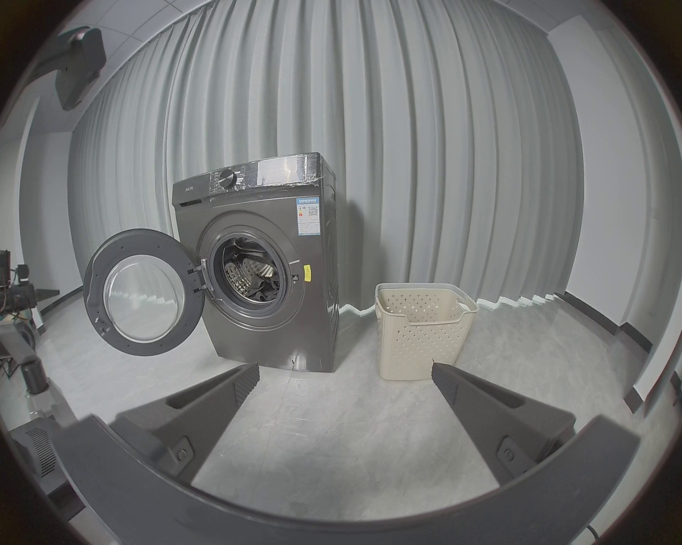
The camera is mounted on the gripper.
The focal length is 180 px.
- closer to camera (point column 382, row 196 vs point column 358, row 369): point column 358, row 369
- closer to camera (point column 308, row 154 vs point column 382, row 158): point column 308, row 154
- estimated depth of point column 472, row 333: 931mm
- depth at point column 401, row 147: 875mm
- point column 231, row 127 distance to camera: 827mm
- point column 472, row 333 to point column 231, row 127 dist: 1908mm
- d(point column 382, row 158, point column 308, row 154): 653mm
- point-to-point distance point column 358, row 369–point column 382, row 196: 929mm
